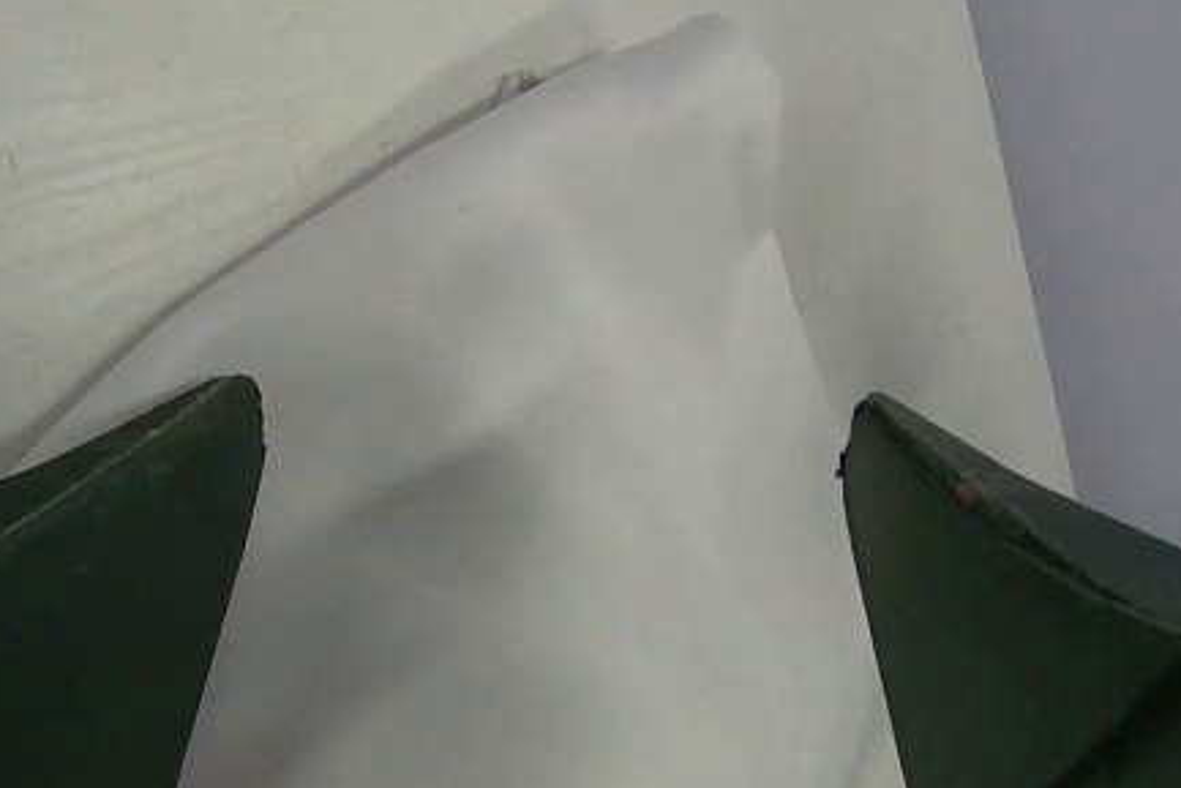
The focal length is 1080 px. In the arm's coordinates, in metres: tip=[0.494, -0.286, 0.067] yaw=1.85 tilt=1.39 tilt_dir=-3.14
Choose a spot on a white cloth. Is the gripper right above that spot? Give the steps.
White cloth: pixel (535, 492)
Going straight down, the gripper lands at: (315, 443)
Gap right in the image ≈ 0.058 m
Gap up in the image ≈ 0.000 m
Image right, in the arm's axes = (cos(yaw), sin(yaw)) = (cos(1.85), sin(1.85)) = (-0.276, 0.961)
Image up, in the arm's axes = (-sin(yaw), cos(yaw)) = (-0.961, -0.276)
Move = gap right × image right + gap up × image up = 0.058 × (-0.276, 0.961) + 0.000 × (-0.961, -0.276) = (-0.016, 0.056) m
Target = tip + move = (0.494, -0.286) + (-0.016, 0.056) = (0.478, -0.230) m
Length of the move = √((-0.016)² + 0.056²) = 0.058 m
Lined up (within 0.02 m)? 0.058 ≥ 0.02, so no
